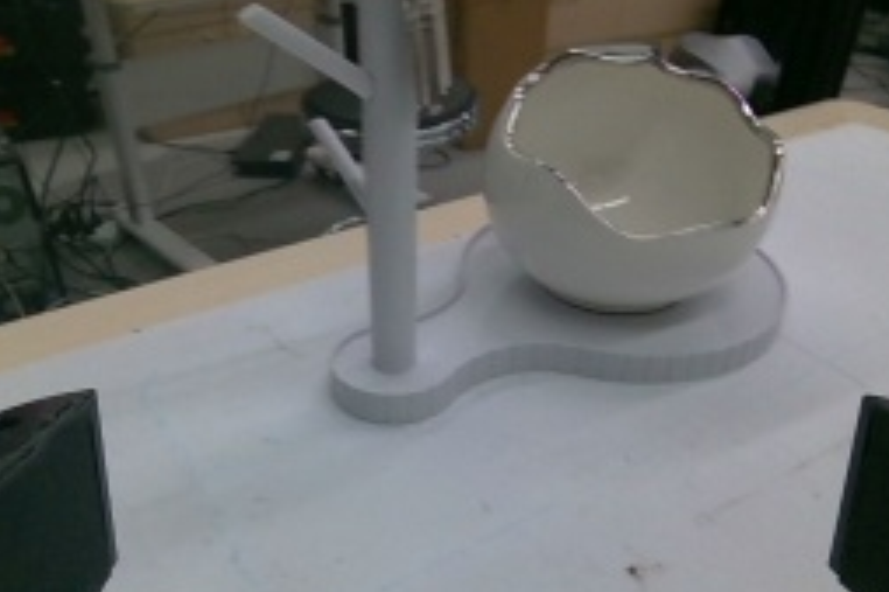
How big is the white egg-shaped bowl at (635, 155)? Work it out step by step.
Physical size ≈ 12.5 cm
Edges: (498, 127), (758, 240)
Size in the image = √((758 - 498)² + (240 - 127)²) = 283 px
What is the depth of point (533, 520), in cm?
28.4
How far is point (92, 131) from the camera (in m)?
2.597
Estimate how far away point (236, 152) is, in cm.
228.7
